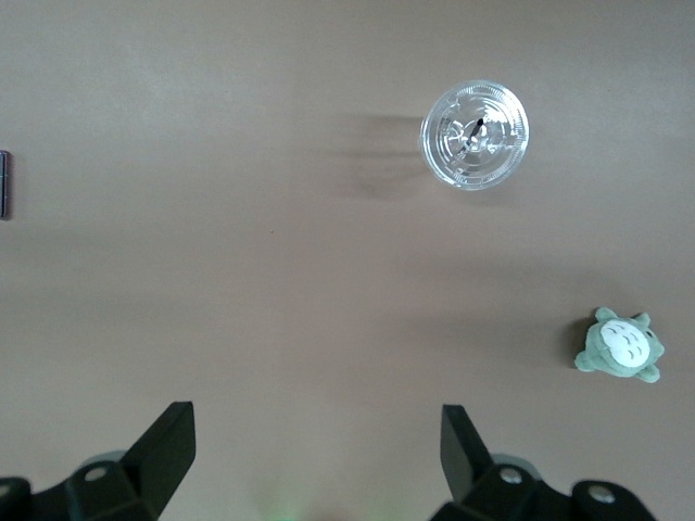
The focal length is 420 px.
The depth of the spot at pixel 564,364 is 23.6 inches.
From the look of it, the spot at pixel 580,373 is 23.8 inches from the camera.
The spot at pixel 354,204 appears at a camera distance of 21.3 inches.
The camera sees the spot at pixel 490,245 at a depth of 22.0 inches.
From where the picture was taken, the spot at pixel 534,395 is about 24.0 inches away.
